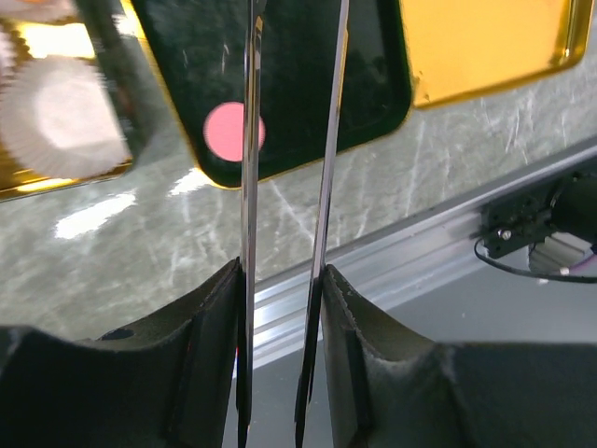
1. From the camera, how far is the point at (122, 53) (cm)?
25.2
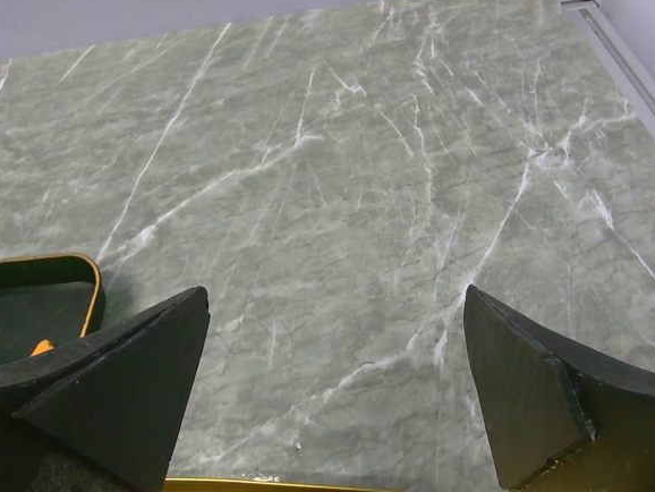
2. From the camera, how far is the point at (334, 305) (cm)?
26.8
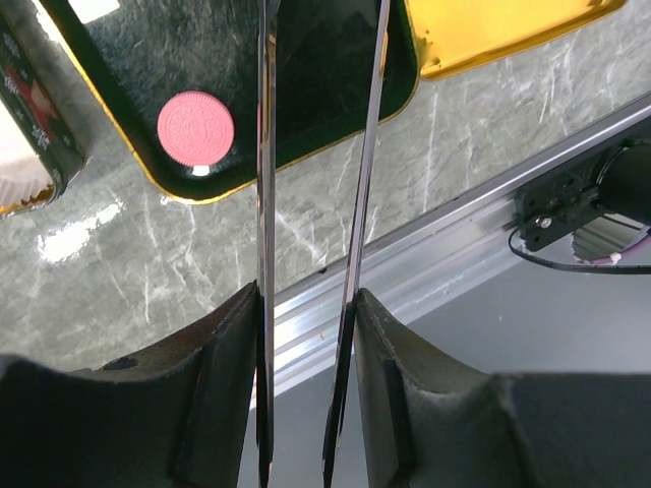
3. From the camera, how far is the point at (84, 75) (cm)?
20.2
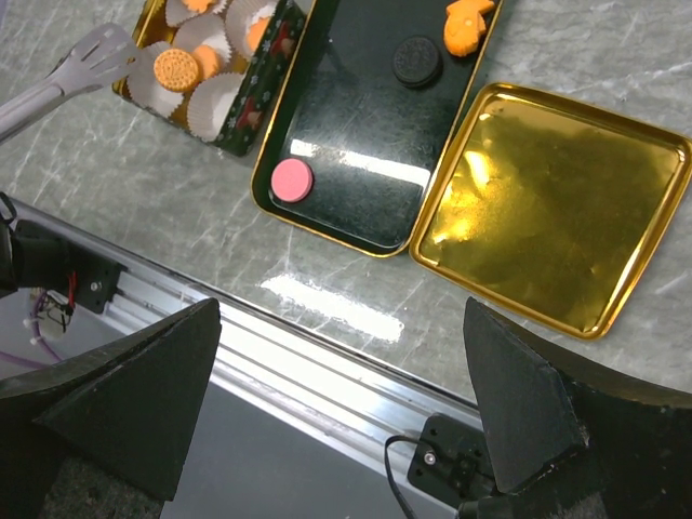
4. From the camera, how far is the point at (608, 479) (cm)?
6.4
